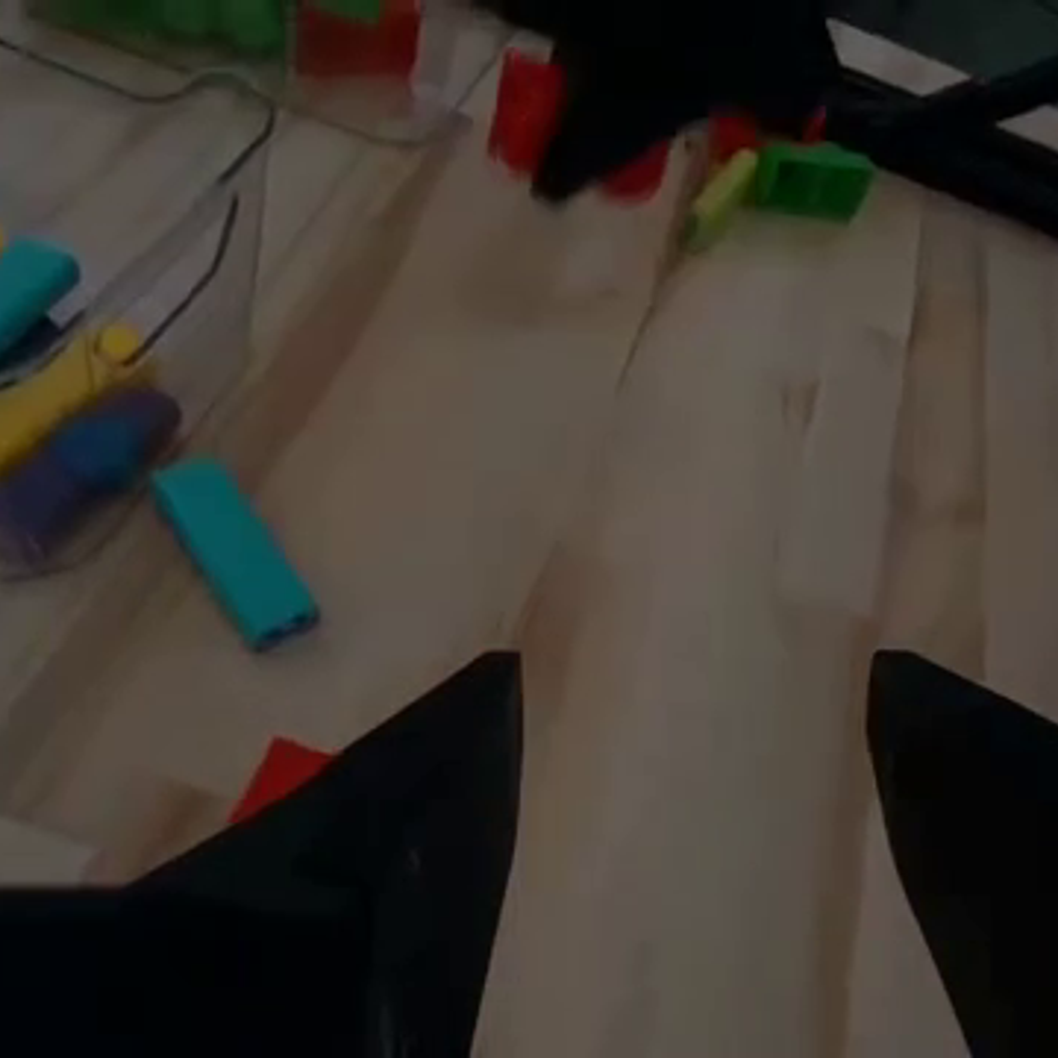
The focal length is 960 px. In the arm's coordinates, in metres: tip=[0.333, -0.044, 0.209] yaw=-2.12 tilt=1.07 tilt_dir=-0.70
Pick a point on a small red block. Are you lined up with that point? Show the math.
Small red block: pixel (527, 116)
Going straight down, the gripper lands: below the picture
Offset right in the picture ~ -0.025 m
Offset up in the picture ~ 0.261 m
Picture right, in the arm's axes = (cos(yaw), sin(yaw)) = (cos(-2.12), sin(-2.12)) = (-0.522, -0.853)
Picture up, in the arm's axes = (-sin(yaw), cos(yaw)) = (0.853, -0.522)
Move = offset right * picture right + offset up * picture up = -0.025 * (-0.522, -0.853) + 0.261 * (0.853, -0.522) = (0.236, -0.115) m
Goal = tip + move = (0.333, -0.044) + (0.236, -0.115) = (0.569, -0.159) m
Distance to move = sqrt(0.236**2 + (-0.115)**2) = 0.263 m
Lined up (within 0.02 m)? 0.263 >= 0.02, so no
